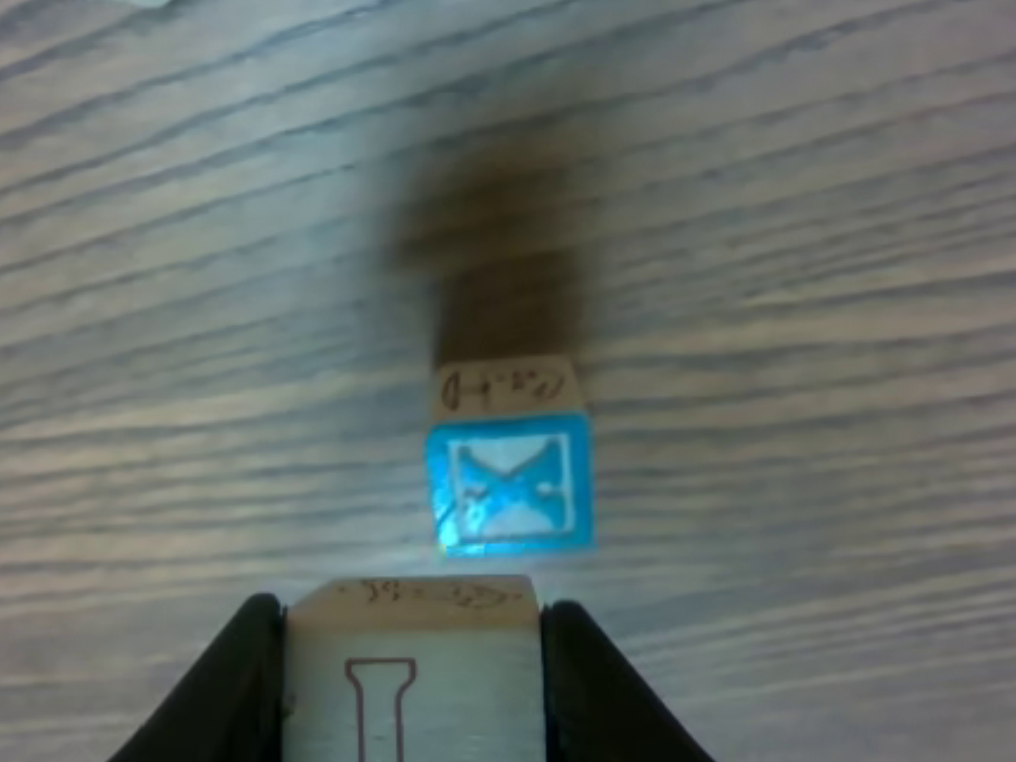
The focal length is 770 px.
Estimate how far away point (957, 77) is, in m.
0.145
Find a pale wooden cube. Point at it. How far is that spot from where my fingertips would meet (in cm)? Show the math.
Where the fingertips would meet: pixel (437, 642), depth: about 9.5 cm
Pale wooden cube: pixel (416, 718), depth: about 8.4 cm
Ahead = object depth - fingertip depth = 8.4 - 9.5 = -1.1 cm
Right of the fingertips: about -0.2 cm
Down from the fingertips: about 0.5 cm
Straight-line distance = sqrt(ahead^2 + right^2 + down^2) = sqrt((-1.1)^2 + (-0.2)^2 + 0.5^2) = 1.2 cm
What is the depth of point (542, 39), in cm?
14.6
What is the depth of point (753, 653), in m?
0.194
